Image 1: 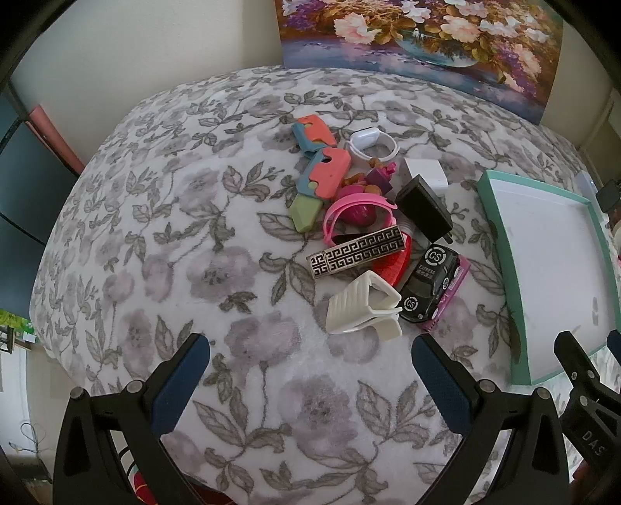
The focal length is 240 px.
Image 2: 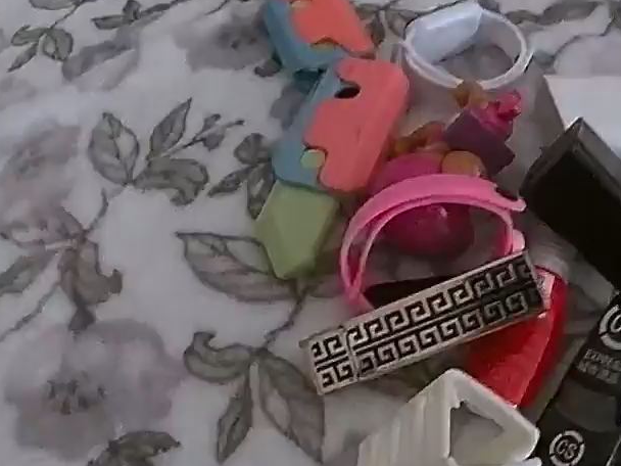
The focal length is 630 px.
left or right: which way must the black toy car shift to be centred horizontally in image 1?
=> left
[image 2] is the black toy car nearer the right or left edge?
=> right
